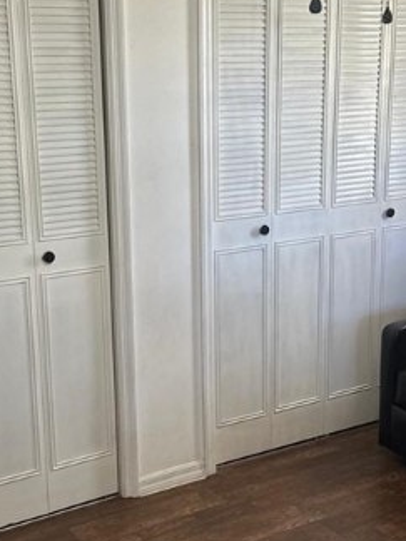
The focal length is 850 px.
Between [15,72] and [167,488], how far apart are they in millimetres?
1794

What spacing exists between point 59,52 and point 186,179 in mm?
703

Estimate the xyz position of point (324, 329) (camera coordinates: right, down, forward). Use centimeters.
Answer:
(56, 28, 401)

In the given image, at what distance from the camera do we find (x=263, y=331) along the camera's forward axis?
381 centimetres

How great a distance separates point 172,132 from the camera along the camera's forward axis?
3.34 m

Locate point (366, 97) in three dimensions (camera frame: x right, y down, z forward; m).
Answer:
(0.73, -0.78, 3.92)

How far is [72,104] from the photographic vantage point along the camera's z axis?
3.16 meters

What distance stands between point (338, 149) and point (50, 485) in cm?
192

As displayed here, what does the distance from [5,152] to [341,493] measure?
1.92m

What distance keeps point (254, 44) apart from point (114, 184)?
2.84 ft

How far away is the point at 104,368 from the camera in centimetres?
341

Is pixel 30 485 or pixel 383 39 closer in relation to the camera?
pixel 30 485

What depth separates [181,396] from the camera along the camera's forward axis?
11.7 feet

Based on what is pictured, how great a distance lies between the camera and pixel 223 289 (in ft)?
12.0

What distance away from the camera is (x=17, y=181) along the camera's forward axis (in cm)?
308

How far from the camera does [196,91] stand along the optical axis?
336cm

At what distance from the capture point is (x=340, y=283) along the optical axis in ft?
13.2

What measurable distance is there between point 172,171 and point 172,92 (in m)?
0.30

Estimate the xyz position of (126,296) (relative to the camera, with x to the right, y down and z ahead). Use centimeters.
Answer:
(-30, 10, 334)
